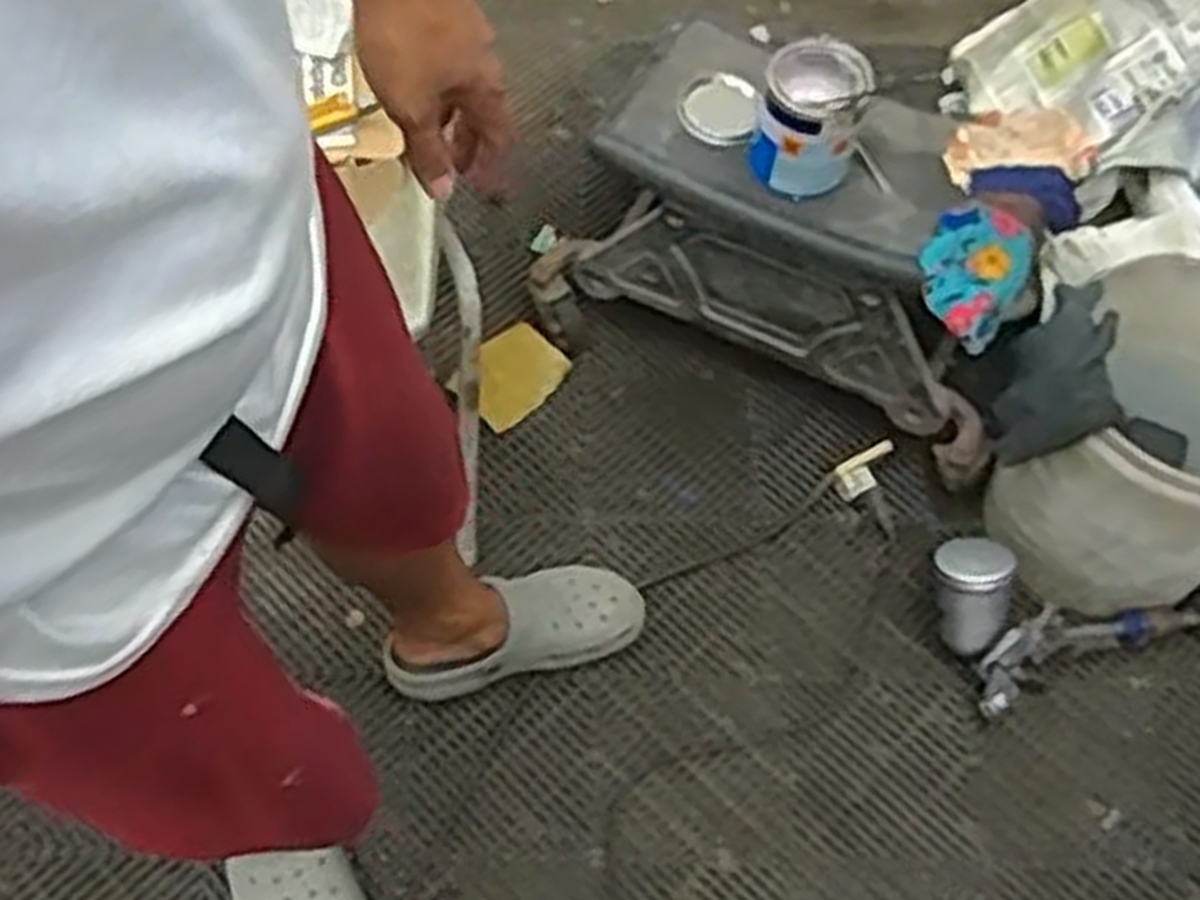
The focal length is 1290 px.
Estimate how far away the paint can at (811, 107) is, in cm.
132.8
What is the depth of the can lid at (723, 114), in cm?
140.3
